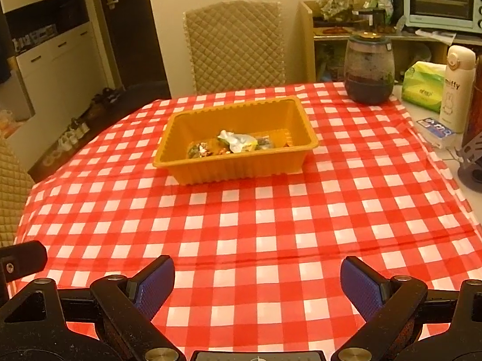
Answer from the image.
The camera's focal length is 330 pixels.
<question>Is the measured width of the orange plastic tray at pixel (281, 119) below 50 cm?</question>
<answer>Yep</answer>
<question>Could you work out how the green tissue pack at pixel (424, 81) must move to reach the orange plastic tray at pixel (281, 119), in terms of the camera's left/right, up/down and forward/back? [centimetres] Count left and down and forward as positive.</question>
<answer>[36.3, 11.7, -2.7]</answer>
